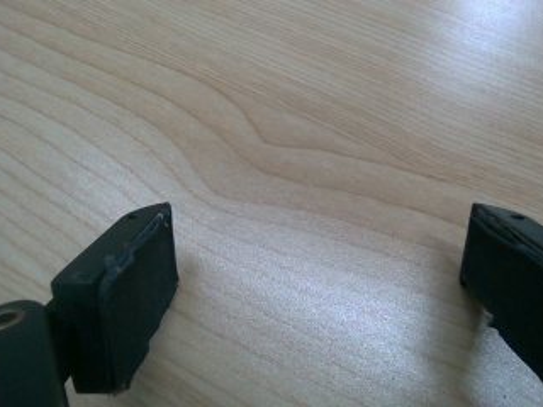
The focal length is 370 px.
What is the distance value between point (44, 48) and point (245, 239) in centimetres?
12.1

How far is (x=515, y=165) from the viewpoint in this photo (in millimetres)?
118

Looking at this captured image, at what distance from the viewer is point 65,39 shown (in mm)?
156

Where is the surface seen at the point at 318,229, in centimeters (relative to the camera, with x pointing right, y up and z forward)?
(1.4, -0.8, 11.0)

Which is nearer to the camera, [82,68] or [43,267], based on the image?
[43,267]

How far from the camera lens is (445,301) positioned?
3.87 inches

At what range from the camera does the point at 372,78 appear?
0.14m

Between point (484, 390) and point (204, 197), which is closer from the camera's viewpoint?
point (484, 390)

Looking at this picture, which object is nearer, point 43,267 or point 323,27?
point 43,267

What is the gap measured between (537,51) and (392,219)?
0.10 m

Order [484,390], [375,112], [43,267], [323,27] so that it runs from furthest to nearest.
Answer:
[323,27] > [375,112] > [43,267] > [484,390]

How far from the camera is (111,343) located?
2.44 inches

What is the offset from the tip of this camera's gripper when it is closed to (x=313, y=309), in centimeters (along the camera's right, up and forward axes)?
(-0.2, -2.2, -1.3)

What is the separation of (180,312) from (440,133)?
0.335 feet

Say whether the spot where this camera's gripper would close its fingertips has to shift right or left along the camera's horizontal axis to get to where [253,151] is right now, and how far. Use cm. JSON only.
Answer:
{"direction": "left", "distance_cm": 1.9}

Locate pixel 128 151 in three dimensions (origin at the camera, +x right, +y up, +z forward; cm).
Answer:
(-4.8, 1.8, 12.6)

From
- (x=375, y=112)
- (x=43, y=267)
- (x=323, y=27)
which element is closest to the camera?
(x=43, y=267)

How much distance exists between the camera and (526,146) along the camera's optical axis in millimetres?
122

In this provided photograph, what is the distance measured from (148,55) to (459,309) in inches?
5.64

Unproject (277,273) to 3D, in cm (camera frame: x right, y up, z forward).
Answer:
(0.2, -2.0, 10.4)

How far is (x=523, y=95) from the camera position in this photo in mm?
132

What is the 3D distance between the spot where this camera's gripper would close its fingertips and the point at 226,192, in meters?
0.03

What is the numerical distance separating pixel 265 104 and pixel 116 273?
3.51 inches

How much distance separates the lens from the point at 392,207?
11.3cm

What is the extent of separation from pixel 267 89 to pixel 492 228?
0.302ft

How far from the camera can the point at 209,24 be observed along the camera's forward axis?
0.515 feet

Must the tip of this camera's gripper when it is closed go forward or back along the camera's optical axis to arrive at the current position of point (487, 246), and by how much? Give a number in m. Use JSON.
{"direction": "back", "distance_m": 0.035}
